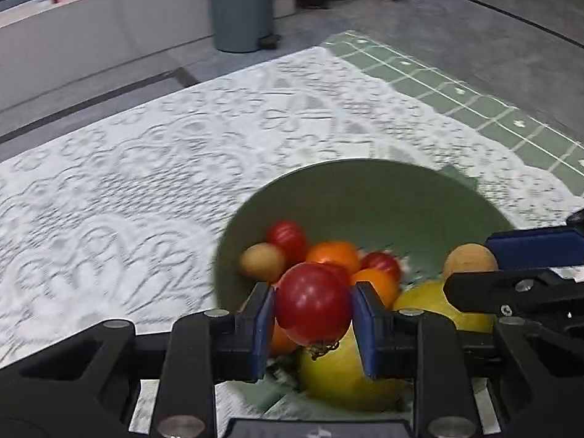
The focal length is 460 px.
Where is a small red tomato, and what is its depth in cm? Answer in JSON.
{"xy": [379, 261], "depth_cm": 33.1}
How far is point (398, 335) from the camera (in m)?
0.105
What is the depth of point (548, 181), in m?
0.451
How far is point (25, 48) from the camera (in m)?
1.332
